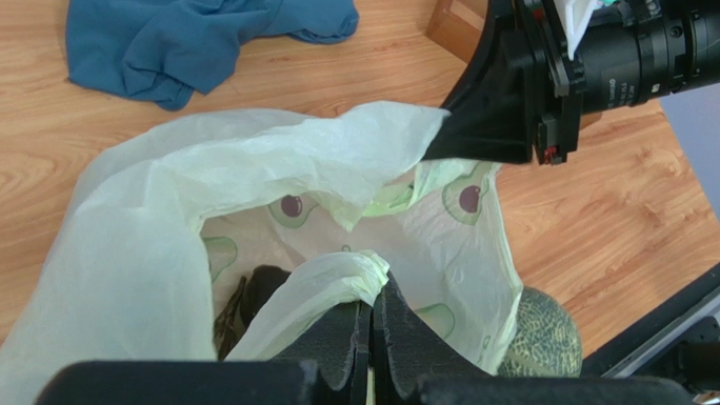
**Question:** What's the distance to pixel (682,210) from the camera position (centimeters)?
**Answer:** 69.3 cm

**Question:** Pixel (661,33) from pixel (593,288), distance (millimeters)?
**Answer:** 418 mm

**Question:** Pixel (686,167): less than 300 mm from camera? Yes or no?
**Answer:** no

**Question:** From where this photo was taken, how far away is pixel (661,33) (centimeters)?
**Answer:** 23.0 cm

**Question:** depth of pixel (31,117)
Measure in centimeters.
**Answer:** 38.8 cm

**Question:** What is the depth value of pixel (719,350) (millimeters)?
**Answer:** 534 mm

